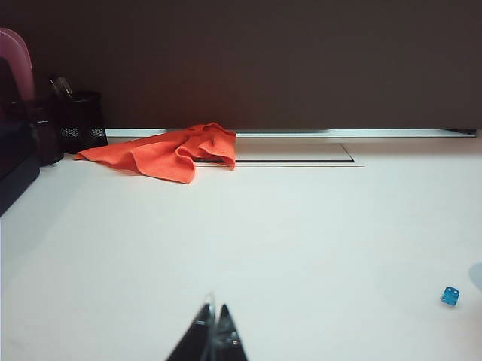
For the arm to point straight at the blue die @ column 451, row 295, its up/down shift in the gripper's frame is 16.5 centimeters down.
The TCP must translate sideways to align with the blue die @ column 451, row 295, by 19.4 centimeters right.
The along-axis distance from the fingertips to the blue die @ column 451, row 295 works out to 16.1 centimeters.
